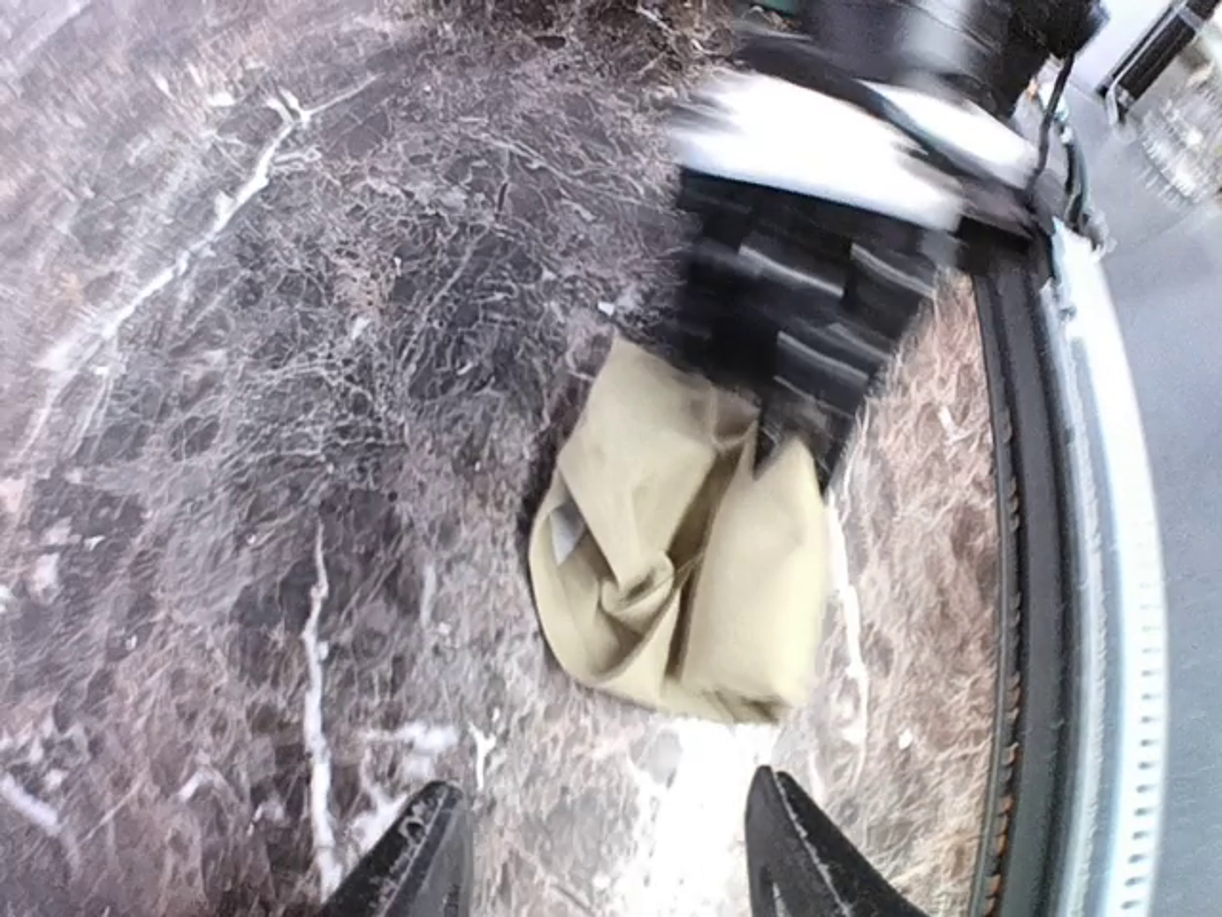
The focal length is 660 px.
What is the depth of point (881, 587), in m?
0.212
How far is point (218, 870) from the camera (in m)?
0.137
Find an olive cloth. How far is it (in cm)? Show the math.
Pixel: (676, 558)
Opposite edges: (548, 491), (826, 597)
Size in pixels = √((826 - 548)² + (597 - 491)²) = 298 px
Physical size ≈ 8.6 cm
Distance from the camera = focal length × physical size / size in pixels = 660 × 8.6 / 298 = 19.0 cm
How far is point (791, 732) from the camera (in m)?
0.186
